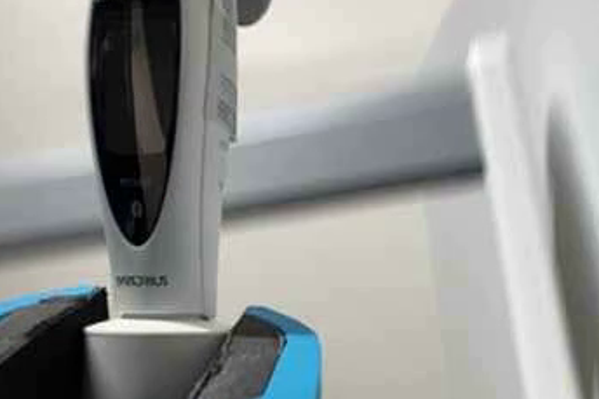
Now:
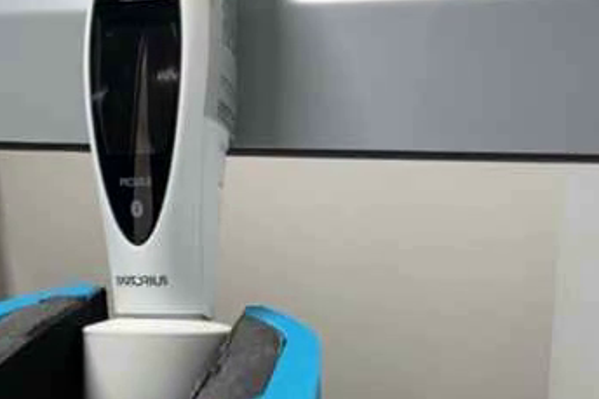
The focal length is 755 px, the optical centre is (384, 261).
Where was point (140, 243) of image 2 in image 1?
moved
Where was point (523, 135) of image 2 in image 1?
[381, 140]
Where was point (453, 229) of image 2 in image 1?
[364, 395]
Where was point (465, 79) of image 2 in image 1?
[346, 117]
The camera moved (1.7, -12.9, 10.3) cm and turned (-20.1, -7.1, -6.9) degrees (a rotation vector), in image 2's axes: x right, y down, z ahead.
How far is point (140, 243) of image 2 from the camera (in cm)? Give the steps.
Same point in image 1: it moved, so can't triangulate
Estimated depth ~ 13.3 cm
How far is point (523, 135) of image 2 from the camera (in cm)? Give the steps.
Same point in image 1: (381, 140)
Lens distortion: small
With the camera's turn undone = (381, 140) rotated by (20.1, 7.1, 6.9) degrees = (516, -157)
Disparity in y = -157 - 135 = -292 px
Pixels from centre = -157 - 261 = -418 px
Depth = (focal length * move down - pixels from centre * move ahead) / disparity = (755 * (-12.9) - (-418) * 10.3) / (-292) = (-9739.5 - (-4305.4)) / (-292) = -5434.1 / (-292) = 18.6 cm
